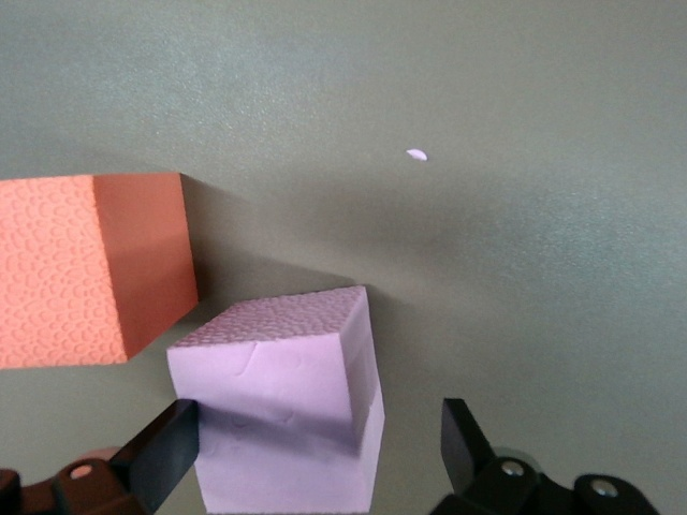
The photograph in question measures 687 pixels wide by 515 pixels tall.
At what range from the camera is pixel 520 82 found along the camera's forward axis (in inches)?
6.57

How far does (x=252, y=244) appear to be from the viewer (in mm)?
185

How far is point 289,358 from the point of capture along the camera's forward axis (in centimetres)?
13.5

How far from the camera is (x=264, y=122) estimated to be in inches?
6.80

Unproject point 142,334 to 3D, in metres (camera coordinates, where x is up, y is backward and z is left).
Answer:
(-0.025, -0.142, 0.070)

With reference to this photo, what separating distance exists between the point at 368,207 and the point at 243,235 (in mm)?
57

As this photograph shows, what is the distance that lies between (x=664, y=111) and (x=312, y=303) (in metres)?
0.16

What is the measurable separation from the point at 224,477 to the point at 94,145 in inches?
5.71

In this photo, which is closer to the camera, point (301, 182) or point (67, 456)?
point (301, 182)

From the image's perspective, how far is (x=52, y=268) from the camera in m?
0.12

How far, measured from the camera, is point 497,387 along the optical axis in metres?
0.20

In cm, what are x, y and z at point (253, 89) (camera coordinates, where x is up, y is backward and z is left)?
(7.1, -17.0, 3.8)

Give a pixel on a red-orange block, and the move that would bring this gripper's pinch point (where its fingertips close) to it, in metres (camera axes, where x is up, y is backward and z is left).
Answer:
(92, 269), offset (0.060, 0.039, 0.066)

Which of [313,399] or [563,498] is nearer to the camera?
[563,498]

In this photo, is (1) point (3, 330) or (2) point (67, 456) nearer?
(1) point (3, 330)

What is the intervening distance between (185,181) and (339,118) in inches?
2.82

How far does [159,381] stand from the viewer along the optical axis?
202mm

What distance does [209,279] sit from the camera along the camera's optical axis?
18.9 cm
